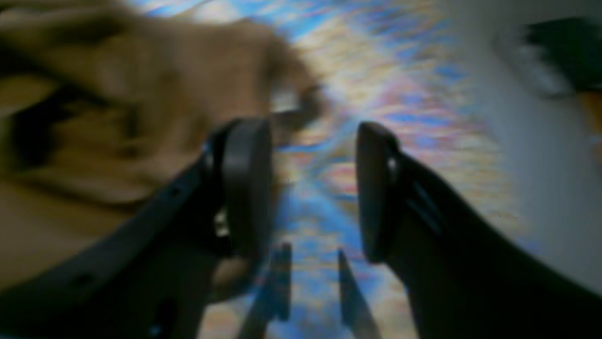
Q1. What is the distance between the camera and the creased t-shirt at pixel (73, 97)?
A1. About 0.184 m

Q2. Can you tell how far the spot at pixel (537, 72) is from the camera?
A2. About 0.388 m

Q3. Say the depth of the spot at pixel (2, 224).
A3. About 0.167 m

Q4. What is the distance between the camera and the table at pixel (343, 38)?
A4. About 0.324 m

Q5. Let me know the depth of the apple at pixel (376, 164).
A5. I'd need a view that shows the apple, and this one doesn't.

